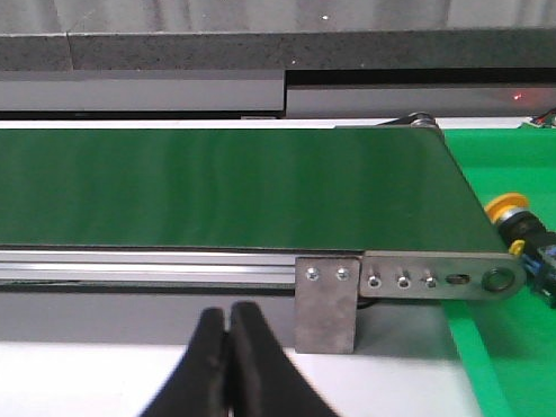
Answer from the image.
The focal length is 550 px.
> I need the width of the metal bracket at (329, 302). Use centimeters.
3.3 cm
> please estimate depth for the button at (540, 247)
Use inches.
13.6 in
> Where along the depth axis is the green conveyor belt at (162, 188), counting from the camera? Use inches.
13.7 in
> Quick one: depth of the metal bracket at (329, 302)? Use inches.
11.9 in
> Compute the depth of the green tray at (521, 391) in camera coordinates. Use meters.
0.292 m
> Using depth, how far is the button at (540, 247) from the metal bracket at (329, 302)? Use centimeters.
14.8 cm
